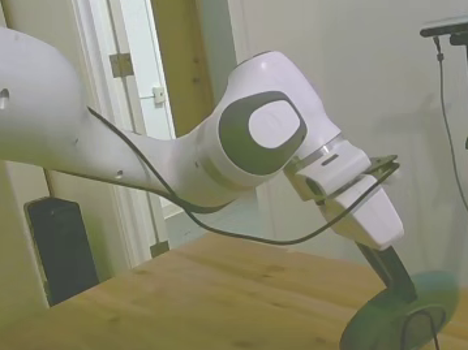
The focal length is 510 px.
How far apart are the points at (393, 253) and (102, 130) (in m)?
0.356
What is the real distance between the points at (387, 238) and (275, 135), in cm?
16.1
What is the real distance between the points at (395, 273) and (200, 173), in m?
0.260
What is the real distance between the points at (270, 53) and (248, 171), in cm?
15.4
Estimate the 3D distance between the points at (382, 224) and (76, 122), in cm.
31.5
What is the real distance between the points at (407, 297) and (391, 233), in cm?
12.2
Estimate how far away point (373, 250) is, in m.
0.609
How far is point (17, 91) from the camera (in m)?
0.394
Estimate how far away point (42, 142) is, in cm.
42.4
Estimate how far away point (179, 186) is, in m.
0.592
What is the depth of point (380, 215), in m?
0.541
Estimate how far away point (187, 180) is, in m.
0.582
